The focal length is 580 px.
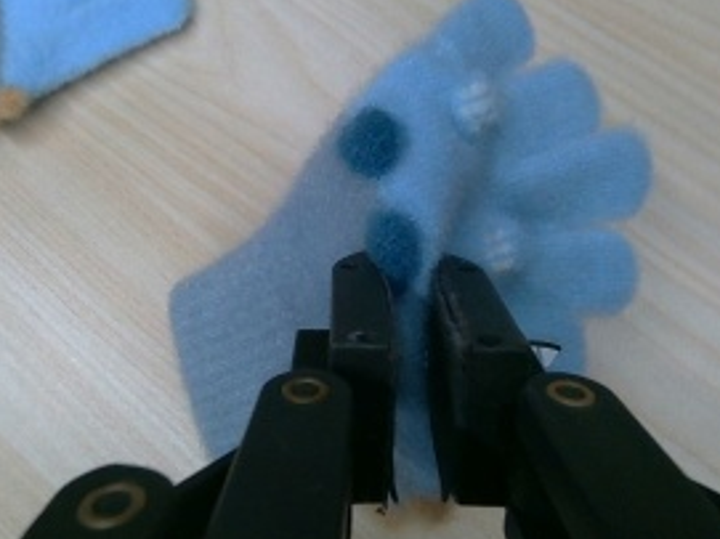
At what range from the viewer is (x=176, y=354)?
0.168m

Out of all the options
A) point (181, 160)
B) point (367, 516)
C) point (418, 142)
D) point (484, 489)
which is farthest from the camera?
point (181, 160)

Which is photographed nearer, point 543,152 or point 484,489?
point 484,489

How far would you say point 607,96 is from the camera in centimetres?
17.7

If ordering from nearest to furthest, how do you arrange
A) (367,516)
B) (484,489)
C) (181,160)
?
(484,489)
(367,516)
(181,160)

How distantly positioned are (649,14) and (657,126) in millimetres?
38

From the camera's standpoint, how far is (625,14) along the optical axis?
0.181m

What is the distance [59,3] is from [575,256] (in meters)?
0.173

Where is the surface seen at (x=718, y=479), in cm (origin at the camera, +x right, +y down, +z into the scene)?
(9.5, 5.6, 15.7)

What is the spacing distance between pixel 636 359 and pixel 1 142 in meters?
0.205

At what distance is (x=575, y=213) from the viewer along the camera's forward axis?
102mm

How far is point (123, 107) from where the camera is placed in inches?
7.20

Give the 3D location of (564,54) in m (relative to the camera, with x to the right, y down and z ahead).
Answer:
(0.064, -0.067, 0.180)

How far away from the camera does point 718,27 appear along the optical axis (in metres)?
0.179

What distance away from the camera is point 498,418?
0.227 ft

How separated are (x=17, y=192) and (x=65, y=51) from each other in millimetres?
47

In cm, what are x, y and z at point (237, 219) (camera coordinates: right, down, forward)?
(-3.7, -1.5, 17.4)

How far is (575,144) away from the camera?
0.097 m

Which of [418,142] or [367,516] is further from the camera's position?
[367,516]

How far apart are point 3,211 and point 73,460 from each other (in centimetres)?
8.0

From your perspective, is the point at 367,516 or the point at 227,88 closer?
the point at 367,516

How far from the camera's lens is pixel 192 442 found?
164mm

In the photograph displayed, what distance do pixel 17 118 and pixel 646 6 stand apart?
0.205 meters
